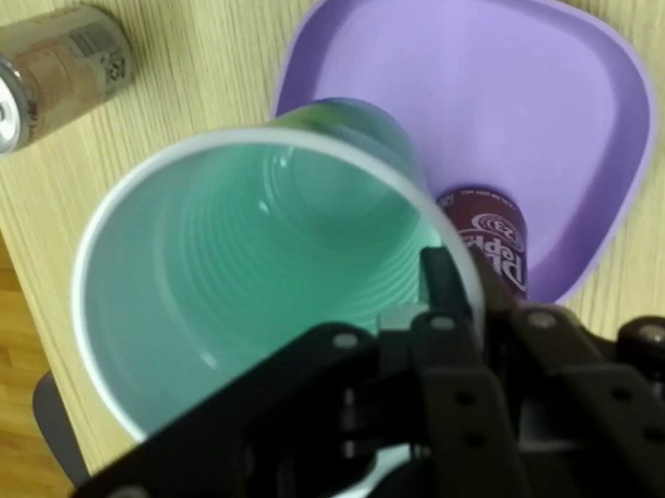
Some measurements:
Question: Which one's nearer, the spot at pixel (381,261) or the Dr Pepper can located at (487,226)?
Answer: the spot at pixel (381,261)

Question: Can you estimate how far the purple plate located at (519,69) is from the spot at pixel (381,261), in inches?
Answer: 6.1 in

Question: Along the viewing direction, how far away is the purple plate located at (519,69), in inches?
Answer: 13.4 in

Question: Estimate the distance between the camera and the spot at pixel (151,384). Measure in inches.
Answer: 6.8 in

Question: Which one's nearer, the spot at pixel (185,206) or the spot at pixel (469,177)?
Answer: the spot at pixel (185,206)

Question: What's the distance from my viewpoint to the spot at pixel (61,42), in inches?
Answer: 13.1 in

